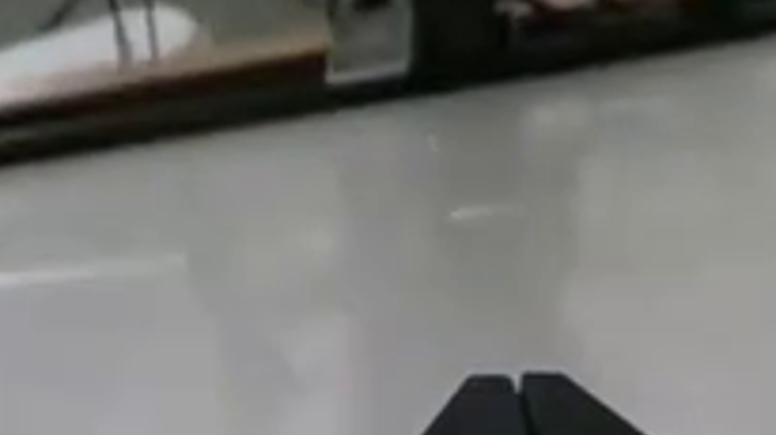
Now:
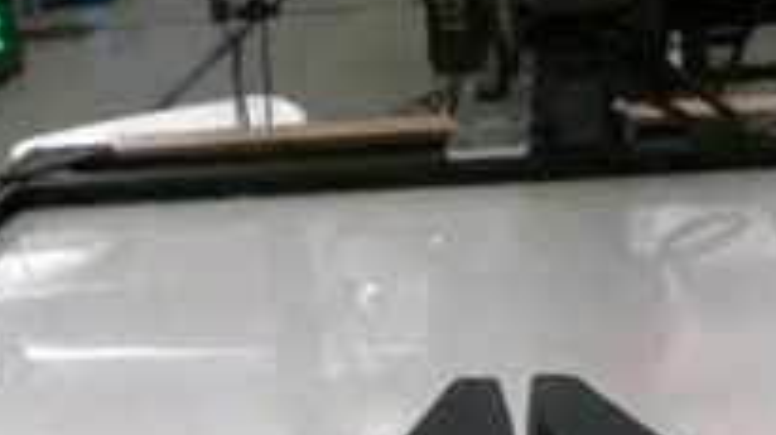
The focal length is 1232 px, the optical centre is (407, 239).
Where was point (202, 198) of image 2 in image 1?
[78, 149]
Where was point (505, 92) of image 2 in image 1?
out of view
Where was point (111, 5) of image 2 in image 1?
out of view
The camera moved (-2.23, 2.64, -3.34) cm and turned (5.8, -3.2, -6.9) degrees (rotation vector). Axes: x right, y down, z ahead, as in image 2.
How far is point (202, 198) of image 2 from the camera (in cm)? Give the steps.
Match in image 1: (78, 149)
Lens distortion: small
With the camera's turn undone = (78, 149) rotated by (-5.8, 3.2, 6.9) degrees = (157, 240)
Parallax in x = 157 - 202 = -45 px
Pixels from centre = 157 - 407 = -250 px
Depth = (focal length · move right - pixels from centre · move ahead) / parallax = (1232 · (-2.23) - (-250) · (-3.34)) / (-45) = (-2747.36 - 835) / (-45) = -3582.36 / (-45) = 79.6 cm
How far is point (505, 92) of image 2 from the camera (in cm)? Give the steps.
Match in image 1: out of view, so can't triangulate
Estimated depth ≈ 83.2 cm
